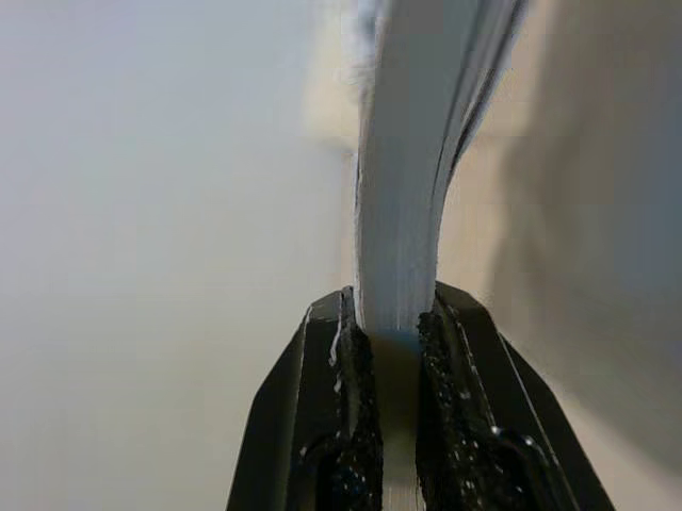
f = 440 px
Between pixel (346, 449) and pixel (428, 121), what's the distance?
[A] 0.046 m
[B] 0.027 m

A

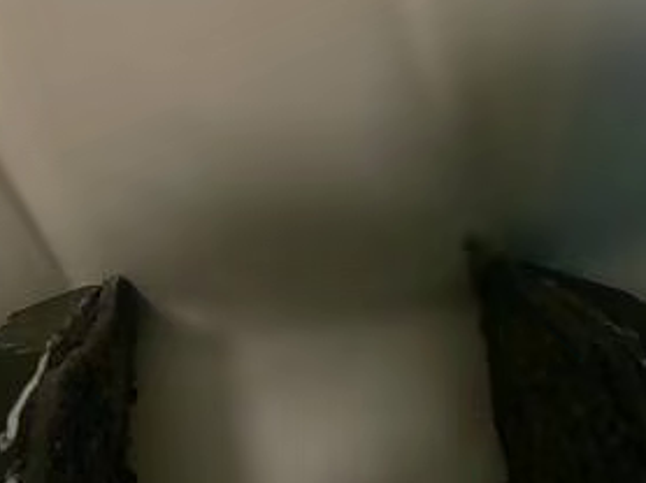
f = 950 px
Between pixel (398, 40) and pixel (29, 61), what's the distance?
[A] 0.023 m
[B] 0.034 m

B

